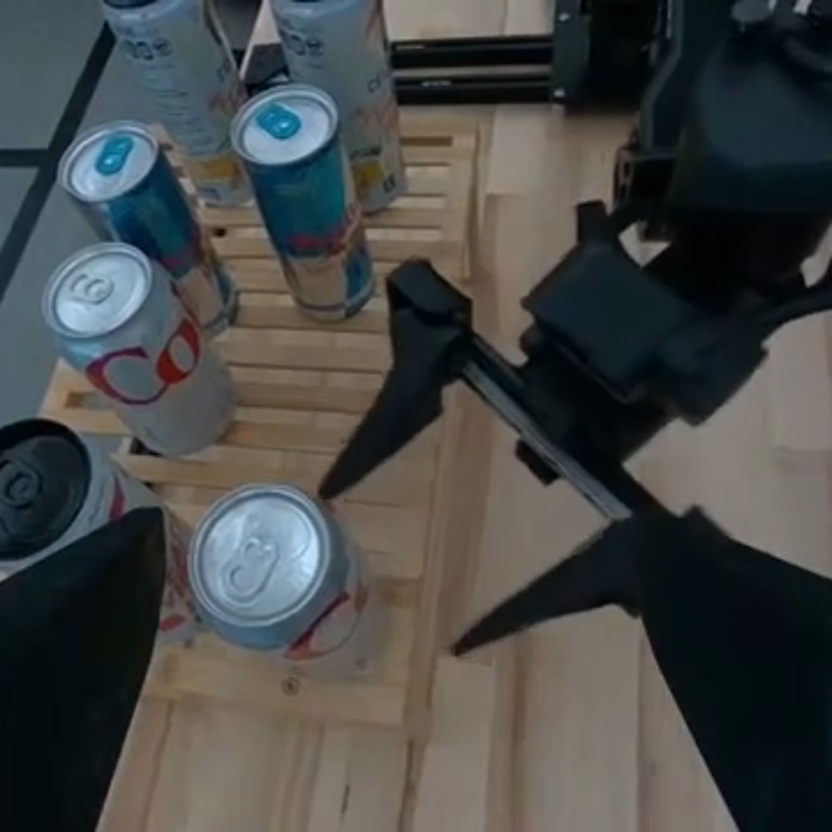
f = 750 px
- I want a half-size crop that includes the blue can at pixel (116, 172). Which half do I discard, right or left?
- Right.
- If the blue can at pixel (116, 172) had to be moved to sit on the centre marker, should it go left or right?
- Right.
